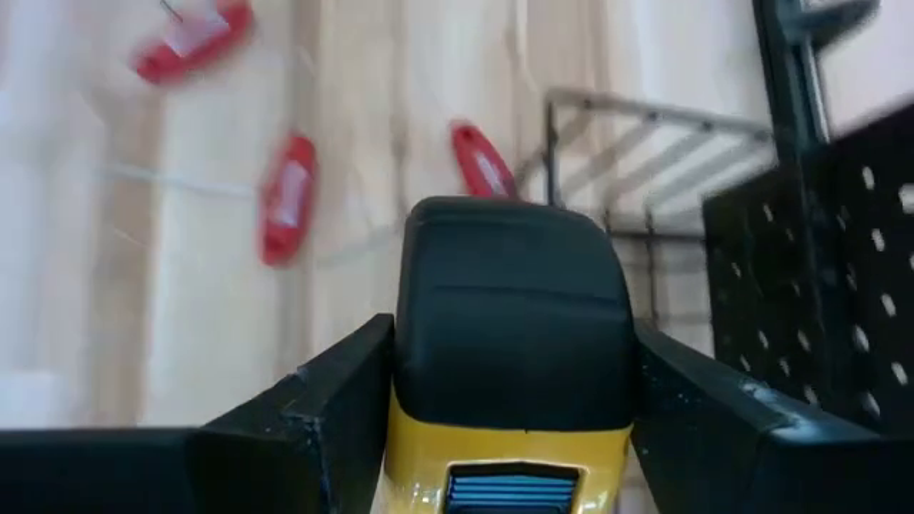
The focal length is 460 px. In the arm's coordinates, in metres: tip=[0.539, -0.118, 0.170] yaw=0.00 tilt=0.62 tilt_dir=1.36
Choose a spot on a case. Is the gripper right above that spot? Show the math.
Case: pixel (414, 356)
Where the gripper would land: (506, 337)
Error right in the picture ~ -0.023 m
Error up in the picture ~ -0.005 m
Picture right, in the arm's axes = (cos(yaw), sin(yaw)) = (cos(0.00), sin(0.00)) = (1.000, 0.000)
Picture up, in the arm's axes = (-sin(yaw), cos(yaw)) = (0.000, 1.000)
Move = error right * picture right + error up * picture up = -0.023 * (1.000, 0.000) + (-0.005) * (0.000, 1.000) = (-0.023, -0.005) m
New position = tip + move = (0.539, -0.118) + (-0.023, -0.005) = (0.516, -0.123) m
Length of the move = sqrt((-0.023)**2 + (-0.005)**2) = 0.024 m
Lined up (within 0.02 m)? 0.024 >= 0.02, so no
